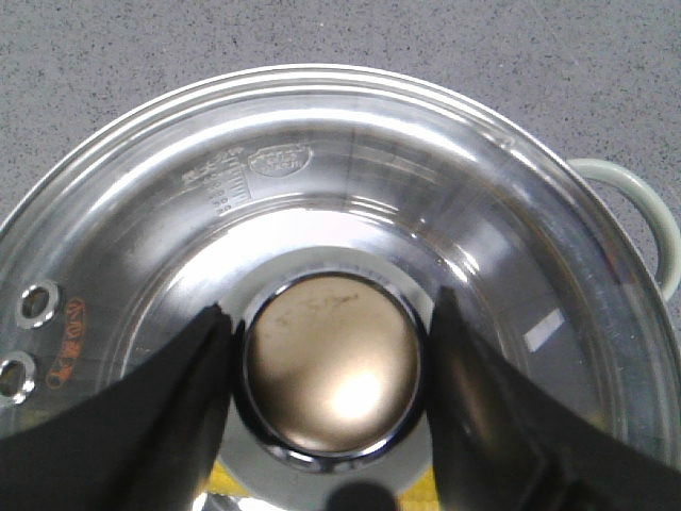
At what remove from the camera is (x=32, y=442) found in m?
0.067

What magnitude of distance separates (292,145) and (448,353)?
12.2 centimetres

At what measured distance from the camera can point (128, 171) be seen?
18.7cm

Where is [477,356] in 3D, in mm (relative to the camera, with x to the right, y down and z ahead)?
(25, 23, 96)

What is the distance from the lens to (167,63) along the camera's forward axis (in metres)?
0.373

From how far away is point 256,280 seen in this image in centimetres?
12.4

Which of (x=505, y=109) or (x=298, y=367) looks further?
(x=505, y=109)

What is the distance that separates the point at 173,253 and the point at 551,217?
142 millimetres

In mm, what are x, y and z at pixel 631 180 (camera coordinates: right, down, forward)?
(120, -21, 217)

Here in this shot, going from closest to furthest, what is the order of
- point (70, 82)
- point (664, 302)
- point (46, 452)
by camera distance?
point (46, 452), point (664, 302), point (70, 82)

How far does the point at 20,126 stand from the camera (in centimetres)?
35.1

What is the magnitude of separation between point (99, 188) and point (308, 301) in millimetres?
108

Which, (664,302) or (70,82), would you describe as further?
(70,82)

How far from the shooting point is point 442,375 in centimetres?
10.6

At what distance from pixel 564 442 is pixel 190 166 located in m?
0.161

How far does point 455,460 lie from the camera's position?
9.6 cm

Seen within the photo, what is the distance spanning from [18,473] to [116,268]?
136 millimetres

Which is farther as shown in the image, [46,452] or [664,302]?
[664,302]

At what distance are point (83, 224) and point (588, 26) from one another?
0.386m

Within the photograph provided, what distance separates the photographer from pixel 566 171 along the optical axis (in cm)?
19.1

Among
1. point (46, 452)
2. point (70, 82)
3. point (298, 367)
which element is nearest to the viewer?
point (46, 452)

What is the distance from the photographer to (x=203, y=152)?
197mm

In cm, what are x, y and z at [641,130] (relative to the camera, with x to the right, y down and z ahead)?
(21.1, -7.1, 37.0)
